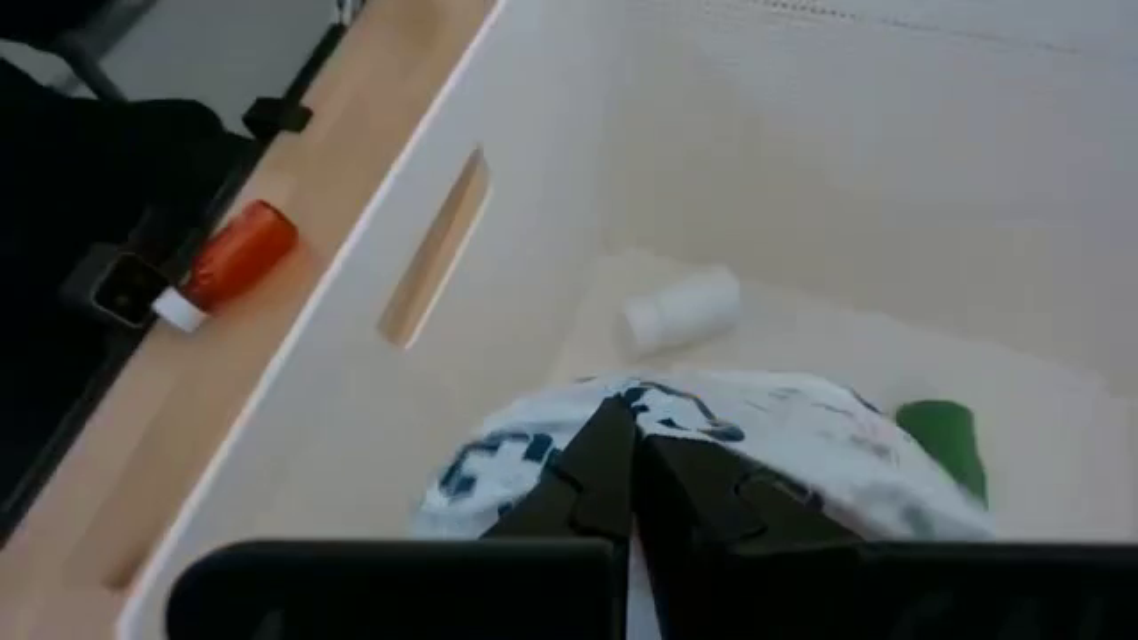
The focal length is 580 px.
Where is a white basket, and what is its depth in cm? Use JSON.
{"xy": [872, 150], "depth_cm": 25.4}
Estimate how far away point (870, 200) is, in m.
0.28
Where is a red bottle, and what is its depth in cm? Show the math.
Position in the image: (246, 248)
Edges: (170, 320), (282, 214)
Size in the image = sqrt((282 - 170)**2 + (320 - 214)**2) = 154 px
True size ~ 10.4 cm
Depth = focal length * true size / size in the image = 580 * 10.4 / 154 = 39.2 cm
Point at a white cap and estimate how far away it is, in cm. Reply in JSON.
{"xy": [171, 304], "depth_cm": 38.9}
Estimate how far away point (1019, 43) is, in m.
0.20
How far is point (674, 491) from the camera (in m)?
0.07
